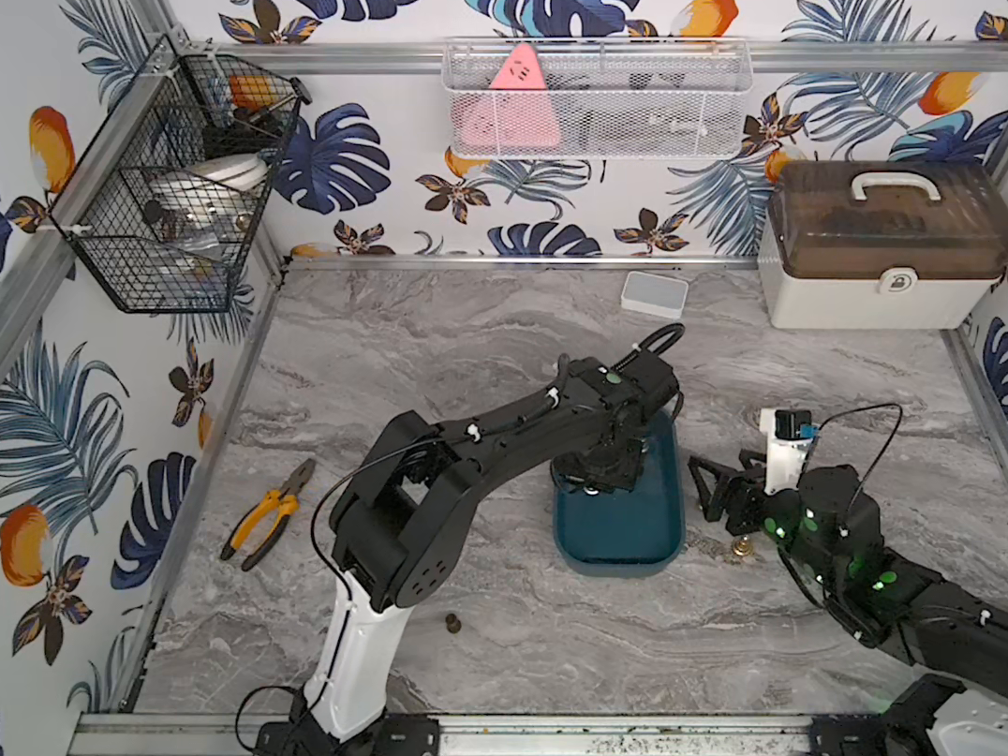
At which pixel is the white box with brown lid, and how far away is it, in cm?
(847, 244), 104.6 cm
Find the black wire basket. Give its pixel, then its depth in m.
(166, 204), 0.829 m
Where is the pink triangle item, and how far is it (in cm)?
(509, 115), 89.9 cm
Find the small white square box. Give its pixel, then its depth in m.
(658, 294), 1.174 m
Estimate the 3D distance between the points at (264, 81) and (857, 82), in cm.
83.2
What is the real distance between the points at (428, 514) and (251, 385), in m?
0.702
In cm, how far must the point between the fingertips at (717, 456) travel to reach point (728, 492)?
9.6
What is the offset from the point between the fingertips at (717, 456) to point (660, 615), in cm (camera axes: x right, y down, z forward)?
-6.6, 19.8, 1.7
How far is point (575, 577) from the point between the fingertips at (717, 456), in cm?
23.8
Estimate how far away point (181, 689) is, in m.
0.813
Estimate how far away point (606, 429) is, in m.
0.675
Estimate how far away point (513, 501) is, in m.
0.956
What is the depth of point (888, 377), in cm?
109.6
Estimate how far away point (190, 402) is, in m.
1.019
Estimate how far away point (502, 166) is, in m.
1.132
